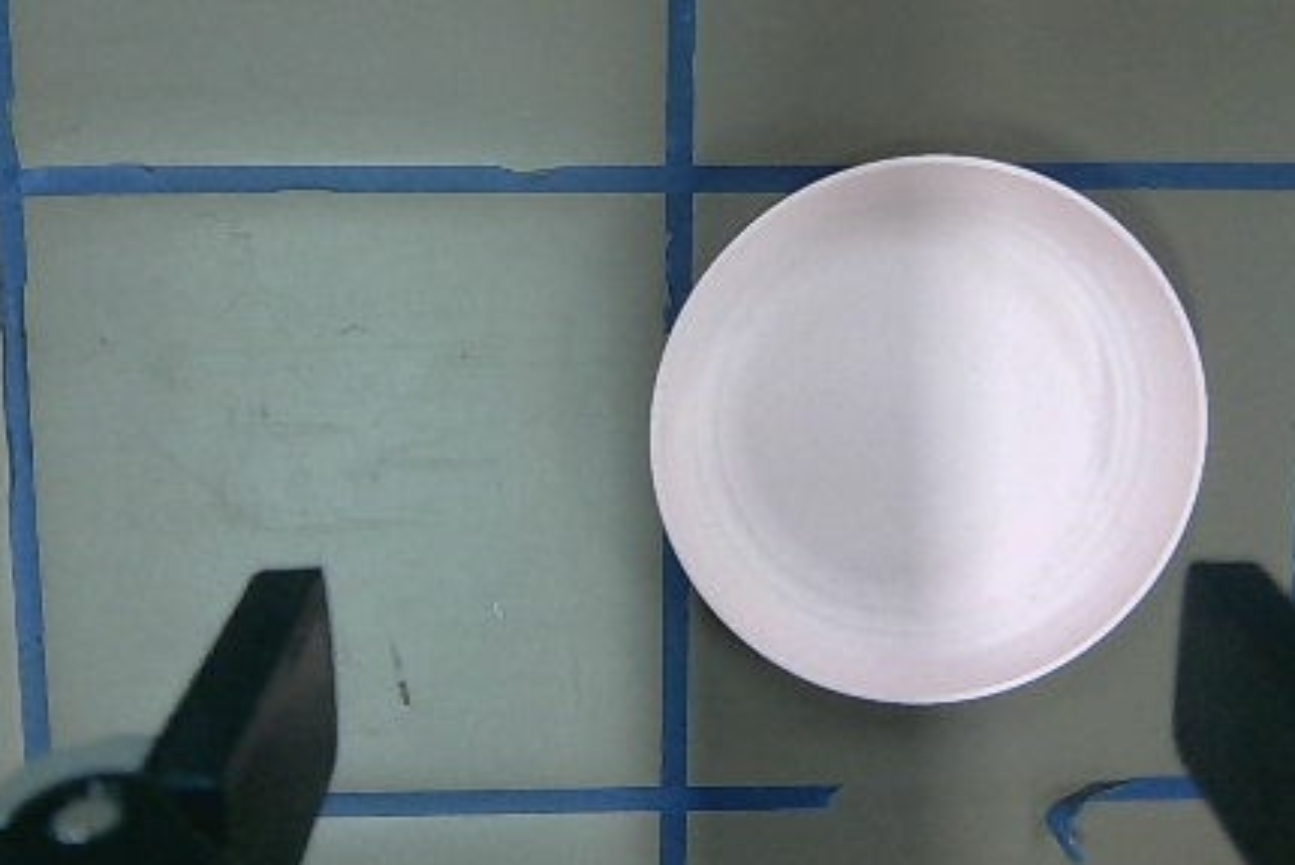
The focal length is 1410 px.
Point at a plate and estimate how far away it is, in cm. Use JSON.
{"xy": [932, 399], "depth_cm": 52.0}
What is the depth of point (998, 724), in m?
0.541
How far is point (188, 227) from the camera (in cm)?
50.6
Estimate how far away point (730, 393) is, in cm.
51.4
